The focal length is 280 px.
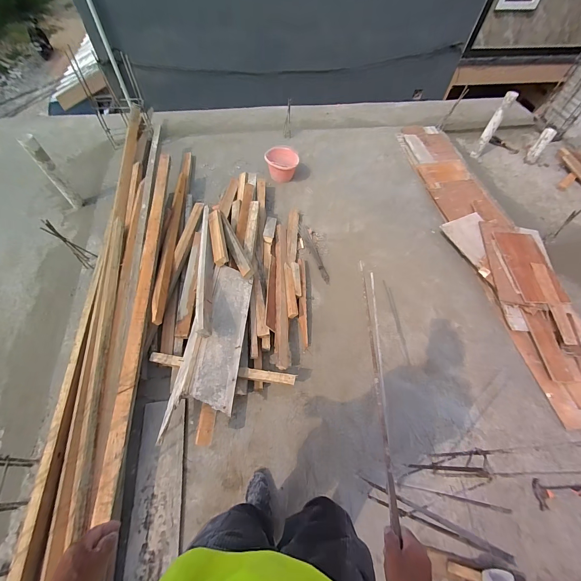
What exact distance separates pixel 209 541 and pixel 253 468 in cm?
71.2

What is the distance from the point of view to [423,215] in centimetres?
207.9

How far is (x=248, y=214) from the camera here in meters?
1.74

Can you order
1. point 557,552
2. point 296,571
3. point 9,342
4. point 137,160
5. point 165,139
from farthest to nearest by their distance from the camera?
point 165,139
point 137,160
point 9,342
point 557,552
point 296,571

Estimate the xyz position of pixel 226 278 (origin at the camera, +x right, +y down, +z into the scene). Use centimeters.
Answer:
(-31.6, -5.6, 138.0)

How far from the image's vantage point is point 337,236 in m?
1.94

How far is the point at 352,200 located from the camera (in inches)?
82.05

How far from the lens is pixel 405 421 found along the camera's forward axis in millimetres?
1288

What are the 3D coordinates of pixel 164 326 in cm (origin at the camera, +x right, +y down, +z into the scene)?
(-64.4, 18.5, 143.9)

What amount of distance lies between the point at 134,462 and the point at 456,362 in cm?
156.3

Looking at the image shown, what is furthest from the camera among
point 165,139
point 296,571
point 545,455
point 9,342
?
point 165,139

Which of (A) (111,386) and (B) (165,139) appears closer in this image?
(A) (111,386)

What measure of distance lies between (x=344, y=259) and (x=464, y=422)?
1.07 meters

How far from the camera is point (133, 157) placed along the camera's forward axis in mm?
2047

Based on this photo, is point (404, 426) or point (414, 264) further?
point (414, 264)

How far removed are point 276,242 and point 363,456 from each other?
1214mm

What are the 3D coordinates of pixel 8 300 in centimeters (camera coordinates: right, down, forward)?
(-159.6, 5.6, 159.0)

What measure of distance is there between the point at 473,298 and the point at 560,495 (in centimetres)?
95.3

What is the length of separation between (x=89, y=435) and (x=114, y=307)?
21.65 inches

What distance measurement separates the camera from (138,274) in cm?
144.3

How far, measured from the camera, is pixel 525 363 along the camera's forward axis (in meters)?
1.43

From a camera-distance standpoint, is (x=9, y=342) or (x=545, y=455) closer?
(x=545, y=455)

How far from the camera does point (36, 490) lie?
1011 mm
